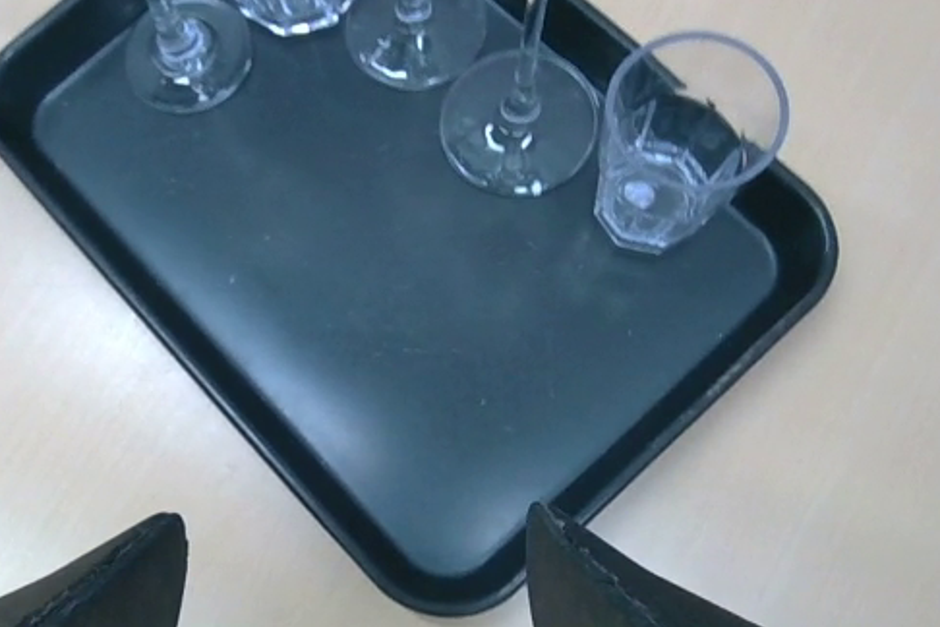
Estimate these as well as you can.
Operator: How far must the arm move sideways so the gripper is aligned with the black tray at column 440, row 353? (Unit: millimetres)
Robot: 32 mm right
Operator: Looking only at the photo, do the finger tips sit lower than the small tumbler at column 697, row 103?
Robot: Yes
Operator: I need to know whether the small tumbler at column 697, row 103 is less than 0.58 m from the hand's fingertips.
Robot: Yes
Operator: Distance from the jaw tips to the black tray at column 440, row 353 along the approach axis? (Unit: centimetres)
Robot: 15.9 cm
